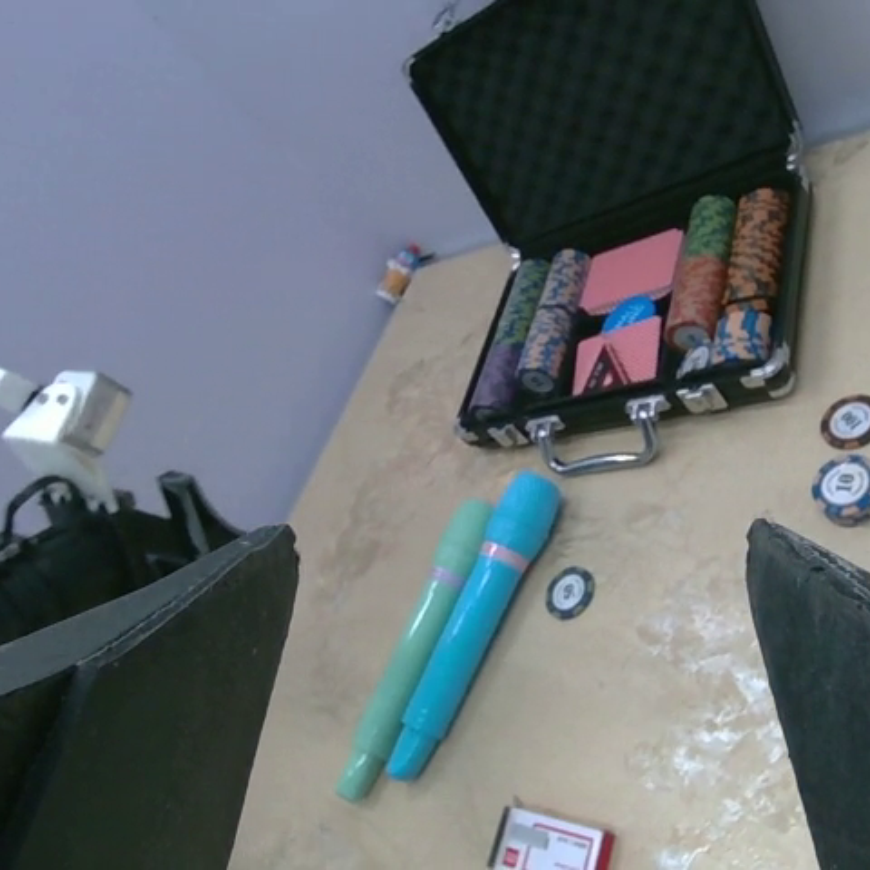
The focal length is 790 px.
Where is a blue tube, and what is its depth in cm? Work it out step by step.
Pixel: (526, 512)
Edge pixels: (394, 778), (544, 478)
Size in the image = sqrt((544 - 394)**2 + (778 - 478)**2) = 335 px
True size ~ 23.3 cm
Depth = focal length * true size / size in the image = 790 * 23.3 / 335 = 54.9 cm
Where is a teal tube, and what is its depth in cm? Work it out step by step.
Pixel: (376, 733)
Edge pixels: (347, 800), (481, 500)
Size in the image = sqrt((481 - 347)**2 + (800 - 500)**2) = 329 px
True size ~ 23.5 cm
Depth = focal length * true size / size in the image = 790 * 23.5 / 329 = 56.4 cm
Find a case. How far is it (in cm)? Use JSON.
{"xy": [611, 109], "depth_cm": 65.4}
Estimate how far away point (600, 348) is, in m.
0.649
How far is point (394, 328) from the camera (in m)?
0.962
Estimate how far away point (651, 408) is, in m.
0.564
